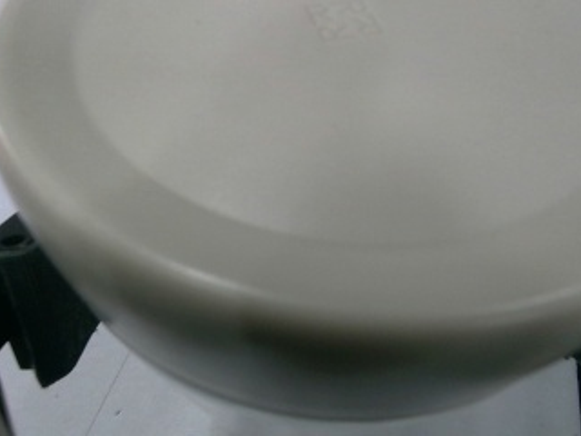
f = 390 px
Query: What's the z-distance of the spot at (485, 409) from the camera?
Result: Roughly 17.5 cm.
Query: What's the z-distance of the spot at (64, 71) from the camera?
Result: Roughly 6.8 cm.
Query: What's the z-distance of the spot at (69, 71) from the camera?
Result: Roughly 6.8 cm.
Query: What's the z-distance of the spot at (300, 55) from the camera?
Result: Roughly 7.1 cm.
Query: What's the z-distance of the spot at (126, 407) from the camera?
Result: Roughly 17.1 cm.
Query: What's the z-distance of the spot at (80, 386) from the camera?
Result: Roughly 17.6 cm.
